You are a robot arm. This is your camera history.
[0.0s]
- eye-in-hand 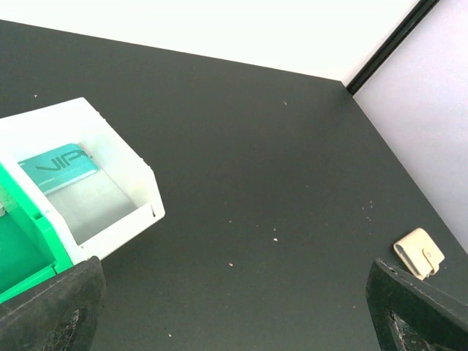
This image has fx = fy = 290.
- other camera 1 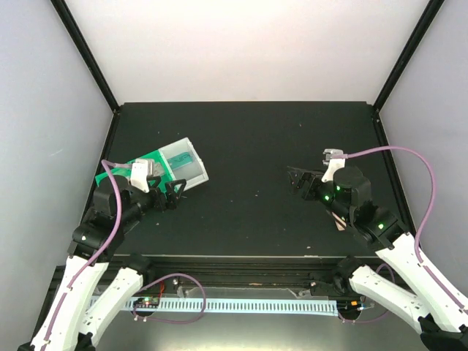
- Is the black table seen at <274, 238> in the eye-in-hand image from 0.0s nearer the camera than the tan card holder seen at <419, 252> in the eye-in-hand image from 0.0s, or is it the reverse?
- the black table
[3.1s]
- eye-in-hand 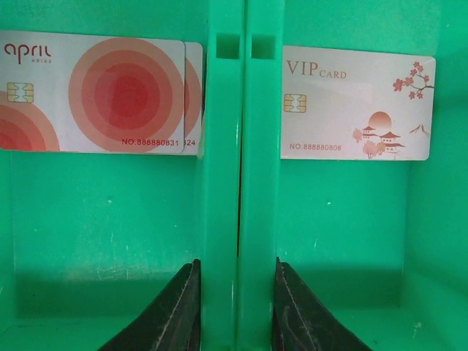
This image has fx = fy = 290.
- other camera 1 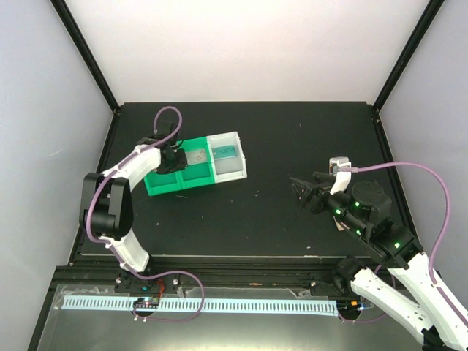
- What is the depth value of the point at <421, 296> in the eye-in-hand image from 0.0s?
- 2.7 inches
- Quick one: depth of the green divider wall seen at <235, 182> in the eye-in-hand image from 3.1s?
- 3.3 inches
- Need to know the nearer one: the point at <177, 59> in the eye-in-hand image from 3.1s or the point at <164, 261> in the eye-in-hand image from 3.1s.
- the point at <177, 59> in the eye-in-hand image from 3.1s
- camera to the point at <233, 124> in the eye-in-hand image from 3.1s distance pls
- 3.4 inches
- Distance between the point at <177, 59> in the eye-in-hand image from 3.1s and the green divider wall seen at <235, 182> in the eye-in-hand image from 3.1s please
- 2.7 inches
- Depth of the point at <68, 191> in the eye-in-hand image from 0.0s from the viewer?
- 14.4 inches
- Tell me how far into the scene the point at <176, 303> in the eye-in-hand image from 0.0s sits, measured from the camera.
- 13.5 inches
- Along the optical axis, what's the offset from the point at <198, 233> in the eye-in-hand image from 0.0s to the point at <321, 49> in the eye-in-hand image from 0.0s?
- 16.5 inches
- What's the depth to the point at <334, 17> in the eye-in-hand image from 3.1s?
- 5.6 inches
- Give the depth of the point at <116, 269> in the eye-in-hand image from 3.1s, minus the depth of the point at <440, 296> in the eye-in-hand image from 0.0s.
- 3.0 inches
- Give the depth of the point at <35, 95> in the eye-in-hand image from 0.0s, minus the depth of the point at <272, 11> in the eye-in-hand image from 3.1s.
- 13.6 inches
